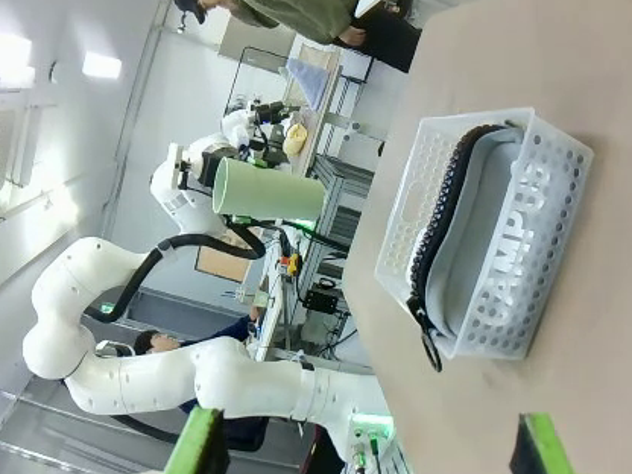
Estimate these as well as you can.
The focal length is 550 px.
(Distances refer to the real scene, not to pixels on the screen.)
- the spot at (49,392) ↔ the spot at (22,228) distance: 107 cm
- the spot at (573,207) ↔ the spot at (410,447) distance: 35 cm
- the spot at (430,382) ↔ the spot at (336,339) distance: 189 cm
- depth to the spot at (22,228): 316 cm
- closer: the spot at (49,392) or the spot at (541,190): The spot at (541,190)
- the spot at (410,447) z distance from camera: 61 cm
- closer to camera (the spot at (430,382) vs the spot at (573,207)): The spot at (573,207)
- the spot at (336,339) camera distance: 248 cm
